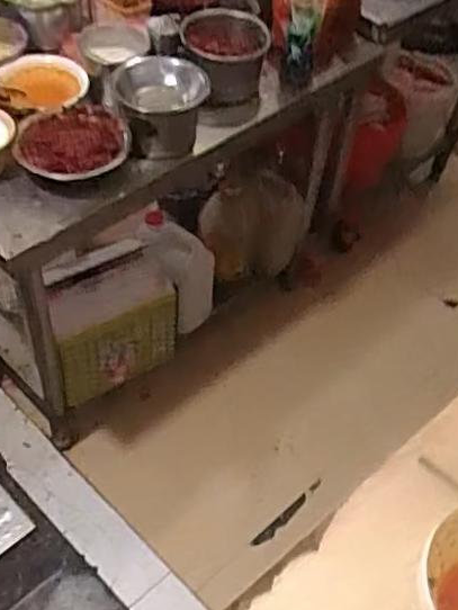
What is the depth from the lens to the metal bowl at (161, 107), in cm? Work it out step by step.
Edge pixels: (160, 55), (160, 159)
Actual size parallel to the image plane ≈ 19.3 cm
Size in pixels = 159 - 55 = 104 px
Focal length ≈ 680 px
Distance = focal length · actual size / size in pixels = 680 · 19.3 / 104 = 126.2 cm
